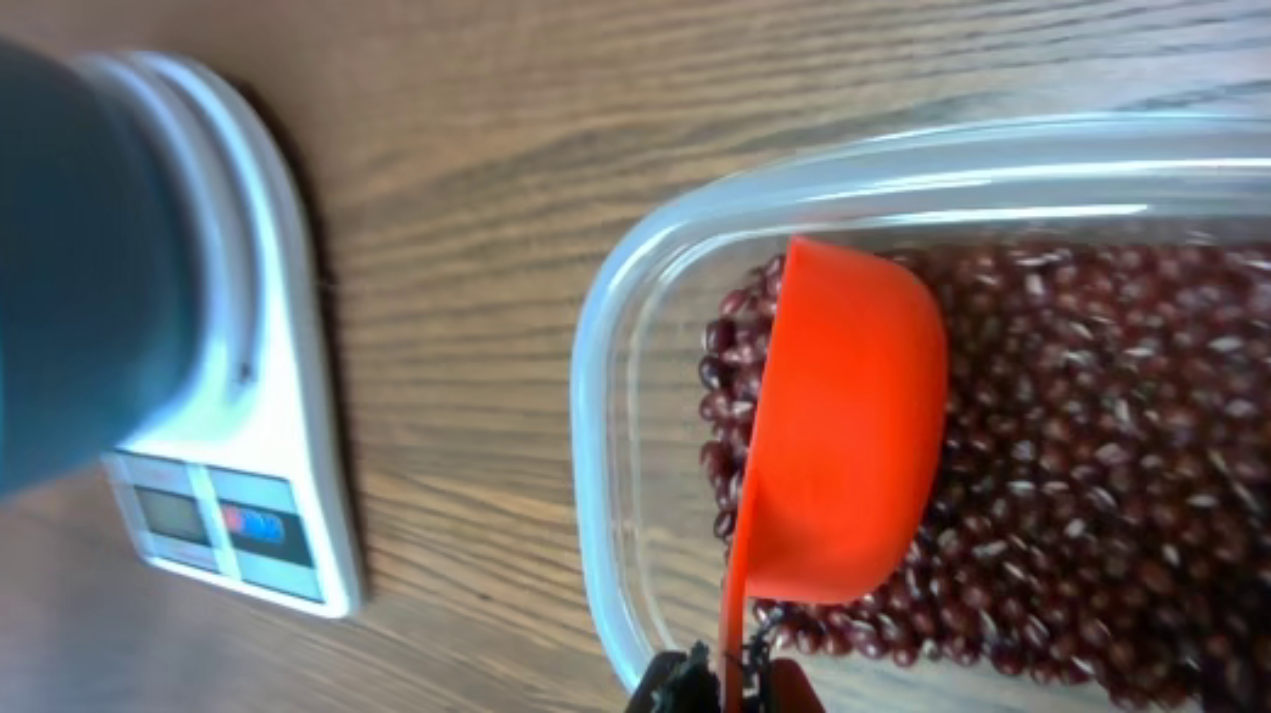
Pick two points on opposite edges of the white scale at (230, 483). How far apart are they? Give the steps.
Physical span ≈ 21.7 cm
Edges: (162, 55), (243, 591)
Apparent span = √((243 - 162)² + (591 - 55)²) = 542 px
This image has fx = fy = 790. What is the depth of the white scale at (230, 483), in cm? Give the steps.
Depth = focal length · physical span / apparent span = 790 · 21.7 / 542 = 31.6 cm
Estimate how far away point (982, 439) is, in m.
0.162
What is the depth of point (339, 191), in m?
0.289
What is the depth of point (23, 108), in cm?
22.6
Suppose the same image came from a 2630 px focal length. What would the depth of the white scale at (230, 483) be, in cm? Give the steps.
Depth = focal length · physical span / apparent span = 2630 · 21.7 / 542 = 105.3 cm
